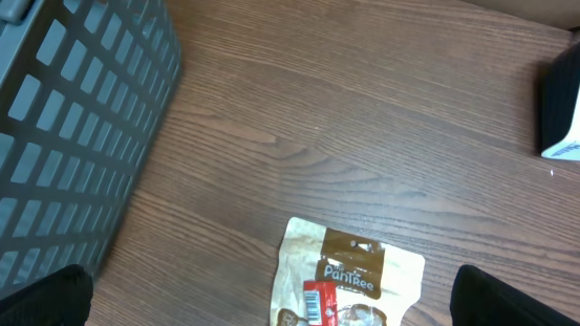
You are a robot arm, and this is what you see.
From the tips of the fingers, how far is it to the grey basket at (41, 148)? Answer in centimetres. 19.2cm
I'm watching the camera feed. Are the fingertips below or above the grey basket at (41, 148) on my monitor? below
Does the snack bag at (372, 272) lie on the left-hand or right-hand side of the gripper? right
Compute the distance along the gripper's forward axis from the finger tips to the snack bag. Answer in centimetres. 20.8cm
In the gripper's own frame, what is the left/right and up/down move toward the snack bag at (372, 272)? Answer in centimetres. 11.6cm right / 19.4cm down
